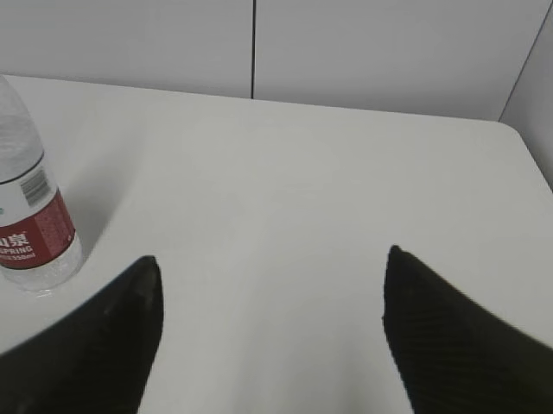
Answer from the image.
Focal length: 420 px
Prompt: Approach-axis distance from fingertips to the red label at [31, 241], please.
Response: The red label at [31, 241]: 0.184 m.

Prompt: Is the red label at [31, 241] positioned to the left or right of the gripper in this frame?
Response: Left, as far as I can tell.

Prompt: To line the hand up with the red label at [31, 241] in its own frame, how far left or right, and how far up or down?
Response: It's 0.181 m to the left and 0.095 m down in the gripper's frame.

